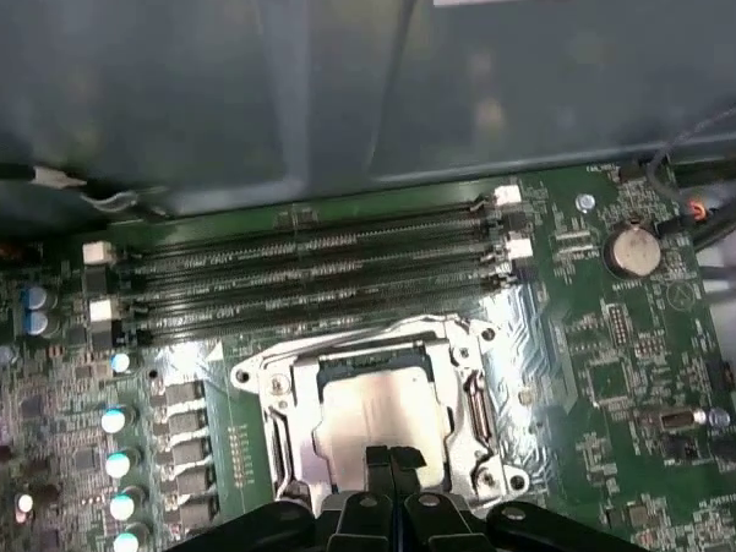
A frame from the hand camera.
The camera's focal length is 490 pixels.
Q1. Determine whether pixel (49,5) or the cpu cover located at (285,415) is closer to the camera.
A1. Pixel (49,5) sits closer.

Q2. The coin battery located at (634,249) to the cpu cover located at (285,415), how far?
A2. I'd say 5.9 in.

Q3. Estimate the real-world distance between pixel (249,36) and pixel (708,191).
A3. It's about 8.8 in.

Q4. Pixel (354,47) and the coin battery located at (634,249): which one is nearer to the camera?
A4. Pixel (354,47) is nearer the lens.

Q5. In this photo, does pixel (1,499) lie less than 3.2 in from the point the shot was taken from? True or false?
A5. false

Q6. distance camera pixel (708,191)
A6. Pixel (708,191) sits about 8.9 in away.

